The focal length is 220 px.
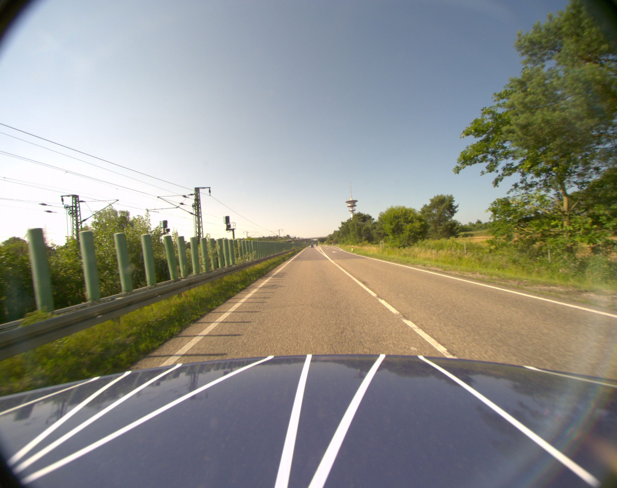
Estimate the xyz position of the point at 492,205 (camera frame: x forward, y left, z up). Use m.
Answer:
(11.62, -9.78, 2.17)

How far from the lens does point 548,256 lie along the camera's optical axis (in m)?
9.21

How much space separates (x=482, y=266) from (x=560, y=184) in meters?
4.45

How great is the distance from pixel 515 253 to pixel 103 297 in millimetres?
18035

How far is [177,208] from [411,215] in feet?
82.1

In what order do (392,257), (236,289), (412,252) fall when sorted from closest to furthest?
(236,289) < (412,252) < (392,257)

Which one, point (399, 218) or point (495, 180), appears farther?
point (399, 218)

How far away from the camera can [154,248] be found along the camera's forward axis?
369 inches

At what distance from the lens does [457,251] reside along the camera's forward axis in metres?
14.7

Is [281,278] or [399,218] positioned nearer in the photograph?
[281,278]

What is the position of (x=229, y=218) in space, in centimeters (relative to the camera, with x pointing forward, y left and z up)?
(3614, 1332, 458)

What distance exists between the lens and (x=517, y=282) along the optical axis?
7477 mm

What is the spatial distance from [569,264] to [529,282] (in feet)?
7.24

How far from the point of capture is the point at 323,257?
22.7 m

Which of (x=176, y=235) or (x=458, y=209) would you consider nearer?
(x=176, y=235)

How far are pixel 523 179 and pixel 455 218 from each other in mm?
74494

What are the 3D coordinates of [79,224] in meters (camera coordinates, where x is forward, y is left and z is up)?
(23.95, 25.43, 2.43)

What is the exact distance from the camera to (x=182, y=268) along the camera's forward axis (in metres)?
6.28

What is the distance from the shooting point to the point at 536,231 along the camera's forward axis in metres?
8.84

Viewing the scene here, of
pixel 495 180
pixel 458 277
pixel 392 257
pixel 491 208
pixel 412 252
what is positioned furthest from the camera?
pixel 392 257

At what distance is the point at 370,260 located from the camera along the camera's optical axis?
17487 mm

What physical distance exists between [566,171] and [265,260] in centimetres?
1511

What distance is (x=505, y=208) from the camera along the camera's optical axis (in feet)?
33.3
